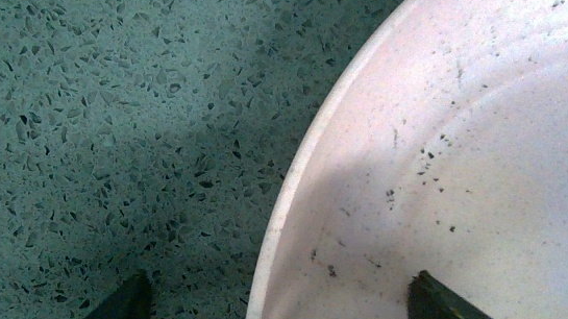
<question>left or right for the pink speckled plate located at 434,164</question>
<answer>Right.</answer>
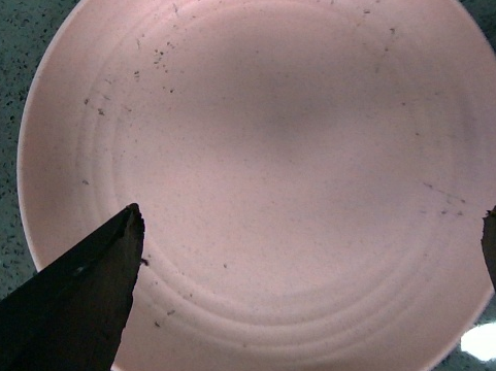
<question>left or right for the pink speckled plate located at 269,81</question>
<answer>Left.</answer>
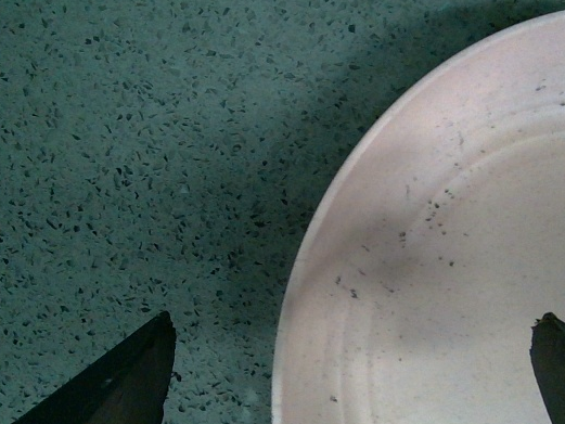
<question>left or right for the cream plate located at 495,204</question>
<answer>Right.</answer>
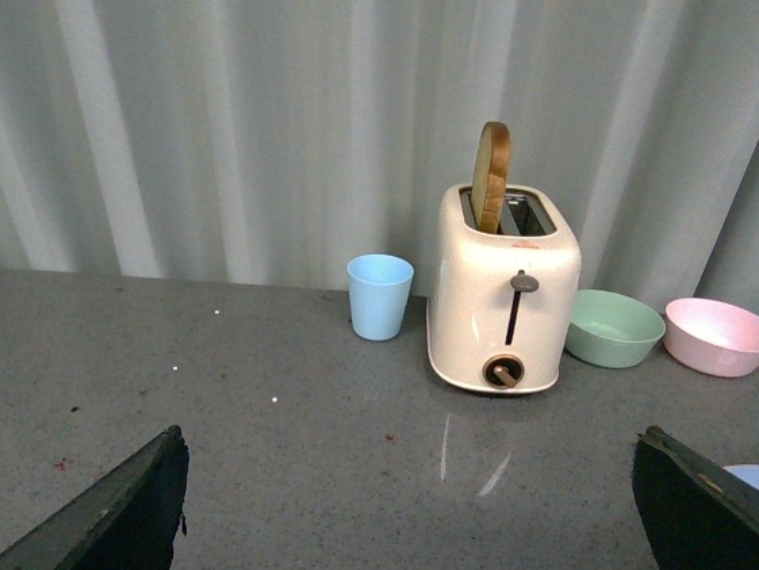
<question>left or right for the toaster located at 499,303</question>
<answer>Right.</answer>
